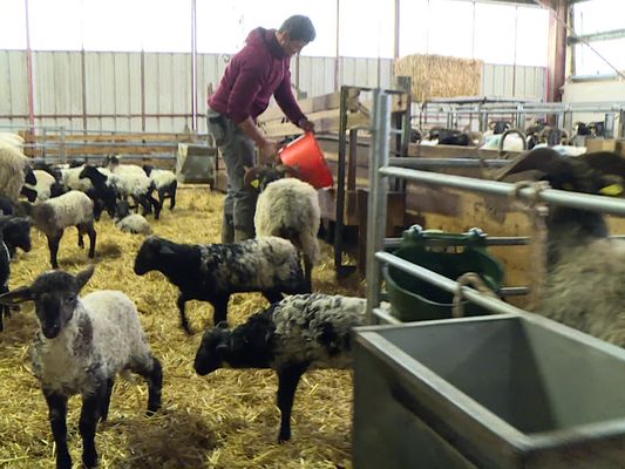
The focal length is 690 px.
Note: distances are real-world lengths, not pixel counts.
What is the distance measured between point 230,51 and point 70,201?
14387 mm

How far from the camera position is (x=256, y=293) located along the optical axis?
18.6 feet

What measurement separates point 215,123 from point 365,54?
16661 millimetres

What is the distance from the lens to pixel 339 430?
11.1ft

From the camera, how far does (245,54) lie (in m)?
5.42

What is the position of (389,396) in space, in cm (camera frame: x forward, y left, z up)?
(132, -15, -31)

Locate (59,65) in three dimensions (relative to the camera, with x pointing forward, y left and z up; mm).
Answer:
(19415, 7114, 4761)

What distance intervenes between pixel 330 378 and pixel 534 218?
2.24 m

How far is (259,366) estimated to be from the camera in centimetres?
328

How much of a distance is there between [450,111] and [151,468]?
12244 millimetres

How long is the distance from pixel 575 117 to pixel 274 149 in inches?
708

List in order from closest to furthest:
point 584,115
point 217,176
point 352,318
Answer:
1. point 352,318
2. point 217,176
3. point 584,115

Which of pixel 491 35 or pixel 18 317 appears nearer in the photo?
pixel 18 317

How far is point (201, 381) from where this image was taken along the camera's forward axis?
3.98 meters

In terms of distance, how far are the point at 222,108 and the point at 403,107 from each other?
5.01 ft

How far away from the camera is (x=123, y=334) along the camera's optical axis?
11.1 ft

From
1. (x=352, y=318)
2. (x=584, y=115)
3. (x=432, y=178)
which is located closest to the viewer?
(x=432, y=178)

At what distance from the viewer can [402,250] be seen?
3.09m

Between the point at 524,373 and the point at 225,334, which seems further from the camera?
the point at 225,334

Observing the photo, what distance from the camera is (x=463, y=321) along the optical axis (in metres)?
1.64

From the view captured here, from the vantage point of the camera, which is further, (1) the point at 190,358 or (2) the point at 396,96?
(2) the point at 396,96

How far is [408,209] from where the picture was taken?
6077 mm

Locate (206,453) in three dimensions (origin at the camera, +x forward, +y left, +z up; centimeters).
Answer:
(315, 48, -100)
